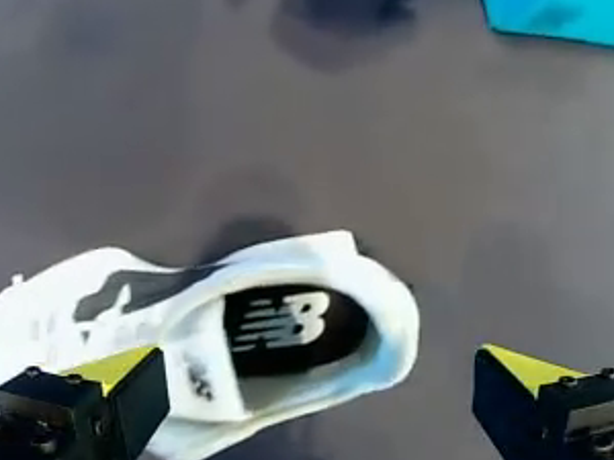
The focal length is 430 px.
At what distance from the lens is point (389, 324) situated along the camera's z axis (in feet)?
0.56

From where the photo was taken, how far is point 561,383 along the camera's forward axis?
76mm

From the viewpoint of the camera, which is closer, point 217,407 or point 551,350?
point 217,407

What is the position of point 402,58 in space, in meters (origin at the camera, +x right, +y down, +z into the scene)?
(0.069, -0.124, 0.289)

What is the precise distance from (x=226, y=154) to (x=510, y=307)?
23.7cm

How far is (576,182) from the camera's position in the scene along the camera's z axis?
1.011 ft

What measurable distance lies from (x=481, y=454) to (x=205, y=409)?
25.1 cm

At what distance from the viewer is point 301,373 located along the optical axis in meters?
0.23

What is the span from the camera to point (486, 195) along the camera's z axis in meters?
0.30

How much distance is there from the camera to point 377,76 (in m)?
0.29

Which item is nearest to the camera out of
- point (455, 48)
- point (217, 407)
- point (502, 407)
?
point (502, 407)

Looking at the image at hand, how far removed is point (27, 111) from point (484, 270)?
356mm

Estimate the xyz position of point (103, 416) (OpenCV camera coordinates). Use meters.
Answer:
(-0.041, 0.038, 0.074)

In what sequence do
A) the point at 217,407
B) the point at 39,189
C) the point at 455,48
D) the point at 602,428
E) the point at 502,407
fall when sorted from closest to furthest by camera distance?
the point at 602,428 < the point at 502,407 < the point at 217,407 < the point at 39,189 < the point at 455,48

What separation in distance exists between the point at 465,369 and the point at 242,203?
203 mm

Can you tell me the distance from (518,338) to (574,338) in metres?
0.06

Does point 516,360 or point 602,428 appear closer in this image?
point 602,428

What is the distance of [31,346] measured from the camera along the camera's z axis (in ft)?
0.64

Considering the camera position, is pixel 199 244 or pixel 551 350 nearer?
pixel 199 244

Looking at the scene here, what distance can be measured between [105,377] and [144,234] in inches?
7.79

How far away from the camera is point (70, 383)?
0.245ft

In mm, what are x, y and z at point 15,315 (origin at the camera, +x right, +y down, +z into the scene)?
(-172, 54, 210)

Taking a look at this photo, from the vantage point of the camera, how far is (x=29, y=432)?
0.06m
